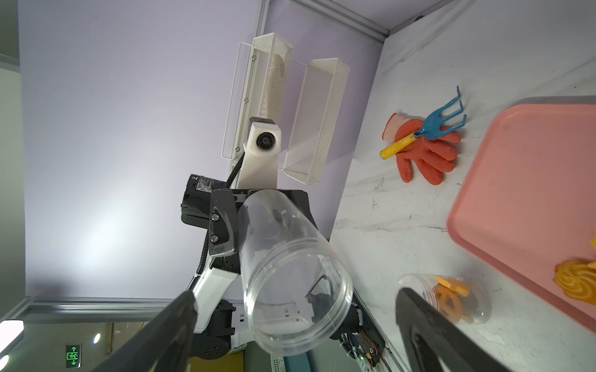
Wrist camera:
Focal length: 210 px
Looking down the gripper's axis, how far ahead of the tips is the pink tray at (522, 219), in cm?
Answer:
~18.0 centimetres
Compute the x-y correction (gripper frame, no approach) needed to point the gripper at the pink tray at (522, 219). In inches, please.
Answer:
right by 12.5 inches; down by 3.4 inches
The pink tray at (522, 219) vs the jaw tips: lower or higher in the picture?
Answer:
higher
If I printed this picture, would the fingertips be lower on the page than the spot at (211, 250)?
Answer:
yes
